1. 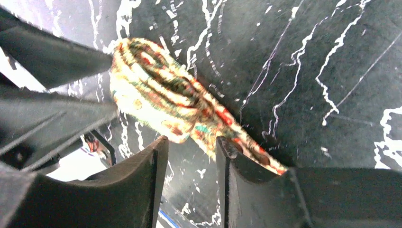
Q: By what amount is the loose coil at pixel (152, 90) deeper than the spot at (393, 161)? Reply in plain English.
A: The gap is 3.9 centimetres.
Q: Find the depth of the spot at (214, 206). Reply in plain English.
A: The depth is 23.3 centimetres.
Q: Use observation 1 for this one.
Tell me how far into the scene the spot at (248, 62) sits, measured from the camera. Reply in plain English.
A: 12.1 centimetres or so.
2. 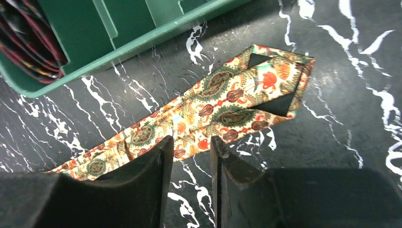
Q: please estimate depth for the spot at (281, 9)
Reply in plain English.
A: It's 17.7 centimetres away.
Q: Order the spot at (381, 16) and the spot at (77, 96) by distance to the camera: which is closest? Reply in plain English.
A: The spot at (381, 16) is nearer the lens.
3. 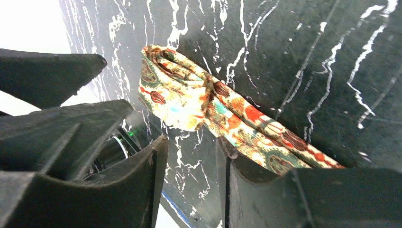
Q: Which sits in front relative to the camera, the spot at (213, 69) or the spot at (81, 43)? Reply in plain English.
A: The spot at (213, 69), by the look of it.
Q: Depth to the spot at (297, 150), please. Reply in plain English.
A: 14.0 centimetres or so.
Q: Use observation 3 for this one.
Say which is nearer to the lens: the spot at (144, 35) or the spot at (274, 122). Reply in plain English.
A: The closer one is the spot at (274, 122).
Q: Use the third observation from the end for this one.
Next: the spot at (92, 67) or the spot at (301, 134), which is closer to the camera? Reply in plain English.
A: The spot at (301, 134) sits closer.
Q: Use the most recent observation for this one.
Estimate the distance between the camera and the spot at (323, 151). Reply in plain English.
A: 13.5 centimetres from the camera.
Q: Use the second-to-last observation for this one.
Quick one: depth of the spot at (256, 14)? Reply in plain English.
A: The camera is 18.4 centimetres from the spot at (256, 14).
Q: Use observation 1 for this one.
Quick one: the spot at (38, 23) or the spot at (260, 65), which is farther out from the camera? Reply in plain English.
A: The spot at (38, 23) is farther.
